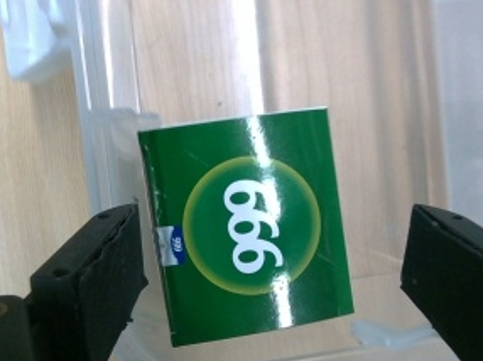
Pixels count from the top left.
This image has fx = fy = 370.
**How far into the scene is the green box @ (x=240, y=172), counting from the camera?**
14.2 centimeters.

**The green box @ (x=240, y=172) width?**
7.2 centimeters.

